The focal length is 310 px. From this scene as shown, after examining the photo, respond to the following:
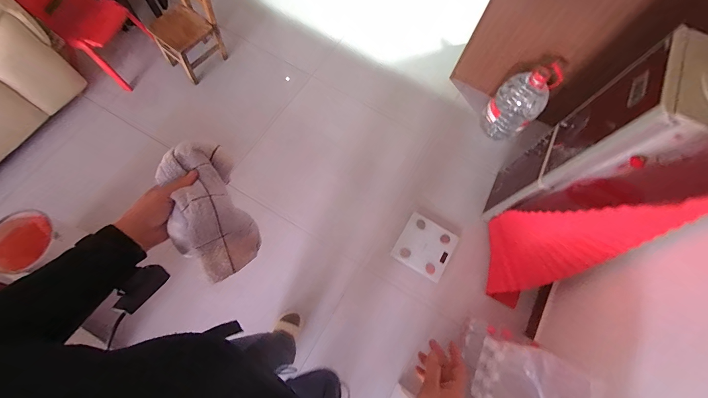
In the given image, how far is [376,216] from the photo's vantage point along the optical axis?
5.156 ft

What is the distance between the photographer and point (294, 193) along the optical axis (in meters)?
1.57

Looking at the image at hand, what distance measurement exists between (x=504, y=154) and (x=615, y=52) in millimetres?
655

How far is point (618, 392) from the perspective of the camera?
88.9 centimetres

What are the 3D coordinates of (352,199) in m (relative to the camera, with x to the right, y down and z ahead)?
(-0.009, 0.003, 1.579)

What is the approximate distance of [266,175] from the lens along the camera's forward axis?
1.63 m

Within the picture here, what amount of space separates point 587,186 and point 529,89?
2.216 feet

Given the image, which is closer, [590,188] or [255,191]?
[590,188]

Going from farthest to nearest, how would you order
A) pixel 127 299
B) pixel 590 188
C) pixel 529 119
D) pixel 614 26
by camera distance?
pixel 529 119
pixel 614 26
pixel 590 188
pixel 127 299

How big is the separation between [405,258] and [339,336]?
0.47 metres

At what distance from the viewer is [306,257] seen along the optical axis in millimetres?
1499

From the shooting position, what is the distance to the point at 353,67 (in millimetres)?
2132

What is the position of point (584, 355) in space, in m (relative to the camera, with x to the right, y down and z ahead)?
(0.841, 0.572, 1.122)

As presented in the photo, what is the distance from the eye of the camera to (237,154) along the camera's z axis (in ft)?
5.59

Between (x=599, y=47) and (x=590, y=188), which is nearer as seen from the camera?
(x=590, y=188)

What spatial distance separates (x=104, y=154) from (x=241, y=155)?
30.66 inches

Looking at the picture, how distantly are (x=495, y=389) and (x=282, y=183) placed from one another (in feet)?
4.08

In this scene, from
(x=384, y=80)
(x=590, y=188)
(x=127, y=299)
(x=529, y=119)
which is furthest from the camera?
(x=384, y=80)

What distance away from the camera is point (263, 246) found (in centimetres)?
149.6

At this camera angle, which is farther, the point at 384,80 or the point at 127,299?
the point at 384,80

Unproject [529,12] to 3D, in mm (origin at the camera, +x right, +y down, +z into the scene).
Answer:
(803, -854, 1410)

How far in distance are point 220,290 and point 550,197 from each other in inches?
57.15

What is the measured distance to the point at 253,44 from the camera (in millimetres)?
2060
